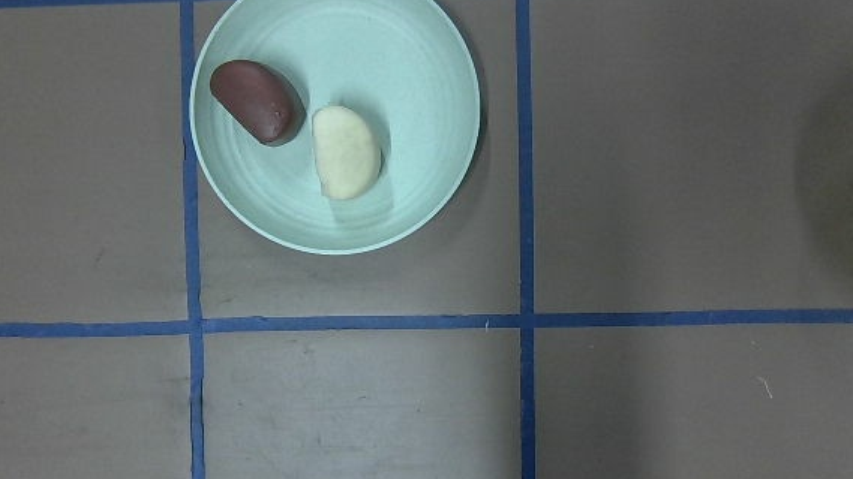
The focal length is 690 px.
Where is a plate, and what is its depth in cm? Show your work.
Location: (413, 63)
Endpoints: (189, 109), (480, 109)
Size in pixels = 480 - 189 = 291 px
True size ≈ 20.2 cm
Distance = focal length * true size / size in pixels = 690 * 20.2 / 291 = 47.9 cm
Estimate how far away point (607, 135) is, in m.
0.496
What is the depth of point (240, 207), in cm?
48.5
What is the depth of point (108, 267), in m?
0.511
